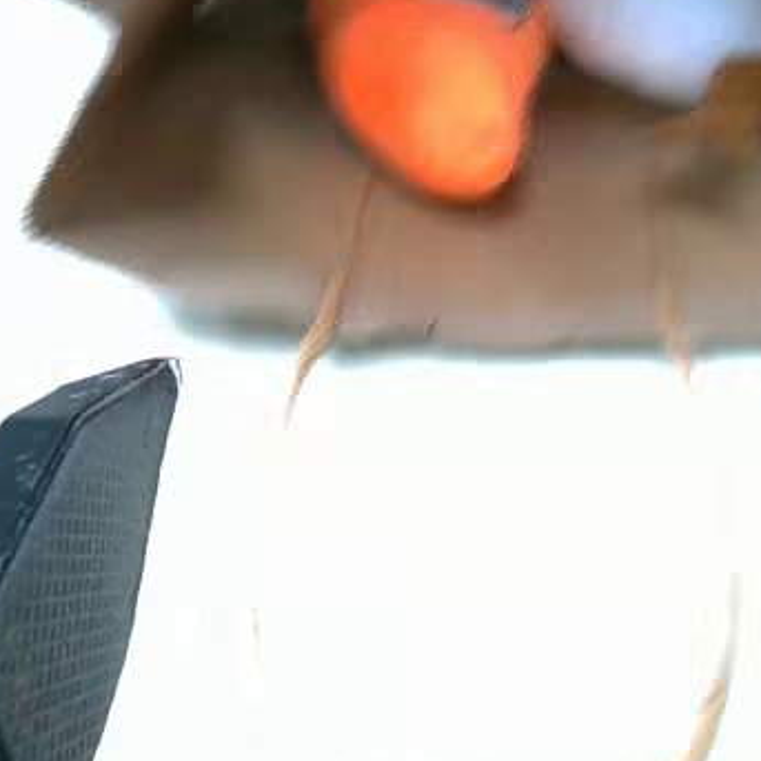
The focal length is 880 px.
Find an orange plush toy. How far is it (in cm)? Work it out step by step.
Pixel: (429, 23)
Edge pixels: (320, 68), (546, 35)
Size in the image = sqrt((546 - 320)^2 + (68 - 35)^2) = 228 px
Actual size ≈ 5.6 cm
Distance = focal length * actual size / size in the image = 880 * 5.6 / 228 = 21.6 cm
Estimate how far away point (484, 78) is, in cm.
19.8
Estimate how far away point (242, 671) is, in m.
0.181
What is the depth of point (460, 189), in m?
0.211
